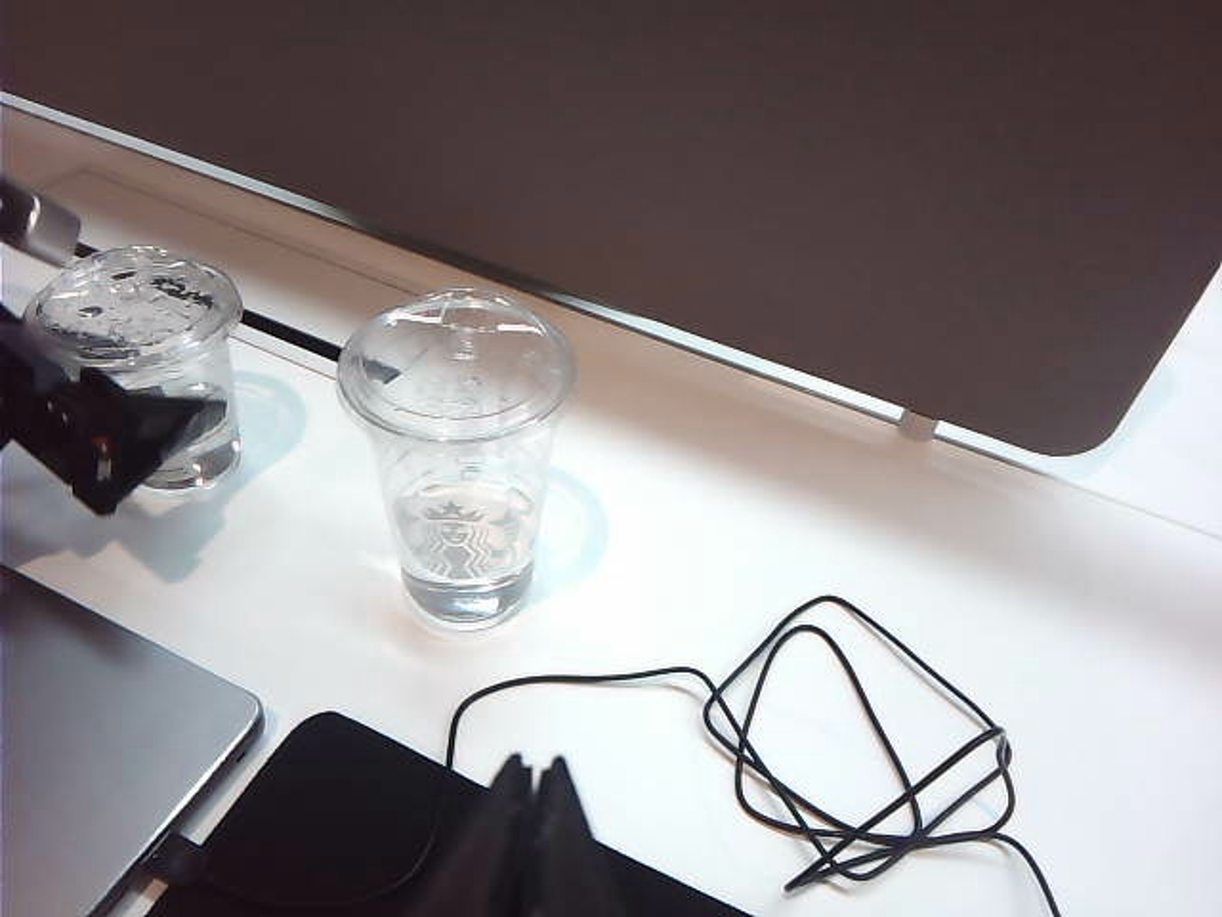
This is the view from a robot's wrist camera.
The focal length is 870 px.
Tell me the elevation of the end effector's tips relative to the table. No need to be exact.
11 inches
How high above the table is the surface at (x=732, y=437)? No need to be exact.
0 inches
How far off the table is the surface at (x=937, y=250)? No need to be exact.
5 inches
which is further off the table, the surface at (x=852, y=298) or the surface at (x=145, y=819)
the surface at (x=852, y=298)
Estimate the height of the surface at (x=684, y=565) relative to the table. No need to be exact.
0 inches
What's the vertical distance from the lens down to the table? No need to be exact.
15 inches
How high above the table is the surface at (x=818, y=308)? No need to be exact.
3 inches
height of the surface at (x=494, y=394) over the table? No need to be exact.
6 inches
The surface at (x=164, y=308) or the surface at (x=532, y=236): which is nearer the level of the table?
the surface at (x=532, y=236)
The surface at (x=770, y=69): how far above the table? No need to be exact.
8 inches
